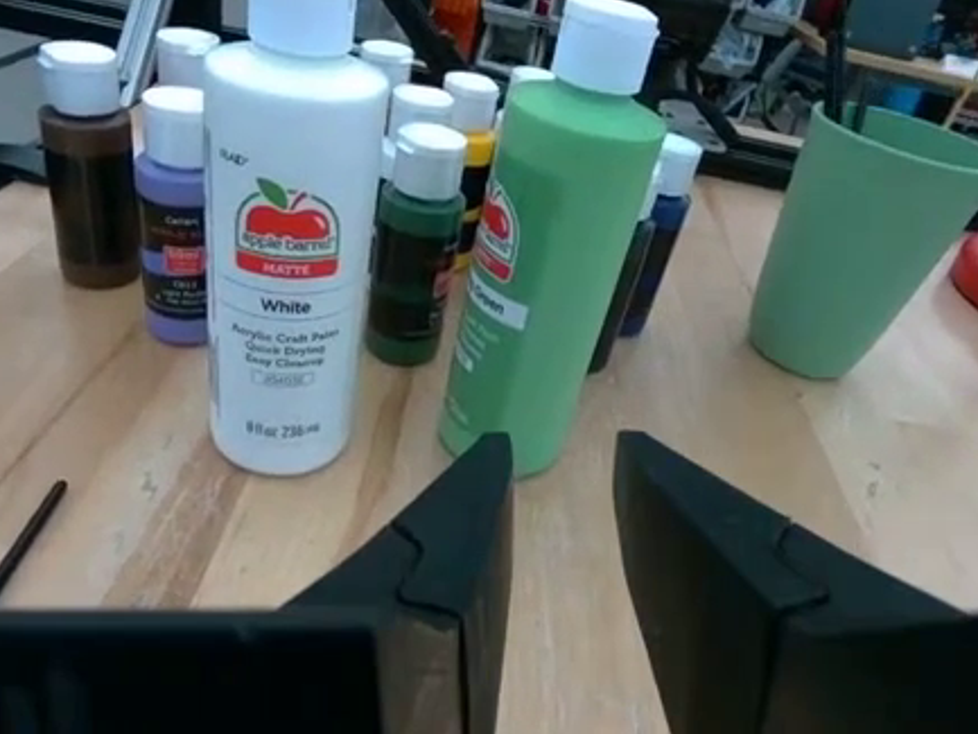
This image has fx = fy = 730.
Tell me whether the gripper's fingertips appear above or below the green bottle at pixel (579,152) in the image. below
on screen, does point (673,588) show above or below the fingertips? below
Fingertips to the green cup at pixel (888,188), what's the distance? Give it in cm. ~25.9 centimeters
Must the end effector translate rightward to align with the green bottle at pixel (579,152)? yep
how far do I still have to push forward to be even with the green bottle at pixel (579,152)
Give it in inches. ~4.4 inches
